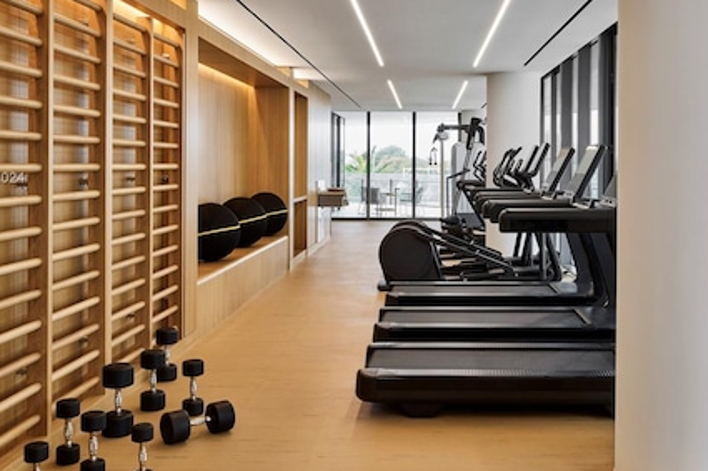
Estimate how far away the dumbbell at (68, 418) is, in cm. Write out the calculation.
Edge pixels: (68, 397), (68, 465)
True size ≈ 30.3 cm
Size in pixels = 465 − 397 = 68 px
Focal length ≈ 790 px
Depth = focal length × true size / size in pixels = 790 × 30.3 / 68 = 352.0 cm
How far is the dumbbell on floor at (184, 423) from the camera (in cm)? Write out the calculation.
Edge pixels: (159, 431), (235, 413)
True size ≈ 38.4 cm
Size in pixels = √((235 − 159)² + (431 − 413)²) = 78 px
Depth = focal length × true size / size in pixels = 790 × 38.4 / 78 = 388.9 cm
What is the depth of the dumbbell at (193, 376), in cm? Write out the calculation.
Edge pixels: (193, 358), (193, 417)
True size ≈ 30.6 cm
Size in pixels = 417 − 358 = 59 px
Depth = focal length × true size / size in pixels = 790 × 30.6 / 59 = 409.7 cm
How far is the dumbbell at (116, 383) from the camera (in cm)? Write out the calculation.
Edge pixels: (117, 361), (117, 438)
True size ≈ 35.2 cm
Size in pixels = 438 − 361 = 77 px
Depth = focal length × true size / size in pixels = 790 × 35.2 / 77 = 361.1 cm
